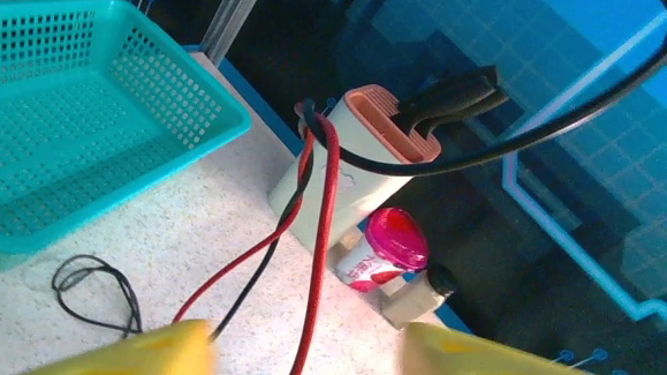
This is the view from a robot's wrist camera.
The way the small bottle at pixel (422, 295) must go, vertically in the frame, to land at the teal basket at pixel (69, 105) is up.
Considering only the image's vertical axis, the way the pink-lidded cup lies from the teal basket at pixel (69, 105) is down.
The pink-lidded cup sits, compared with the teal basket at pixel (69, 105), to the right in the photo.
